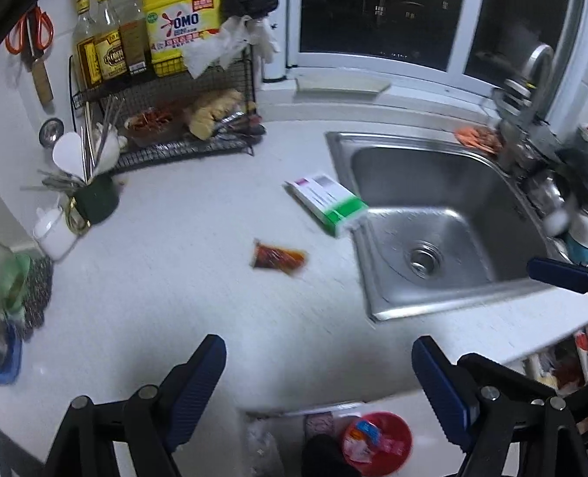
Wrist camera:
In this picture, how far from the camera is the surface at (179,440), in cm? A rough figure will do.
6 cm
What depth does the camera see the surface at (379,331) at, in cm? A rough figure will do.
27 cm
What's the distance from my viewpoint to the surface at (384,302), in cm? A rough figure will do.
28 cm
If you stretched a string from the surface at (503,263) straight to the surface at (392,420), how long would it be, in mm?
569 mm
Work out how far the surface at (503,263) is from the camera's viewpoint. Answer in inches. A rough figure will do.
19 in
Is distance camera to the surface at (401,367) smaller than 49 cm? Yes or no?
yes
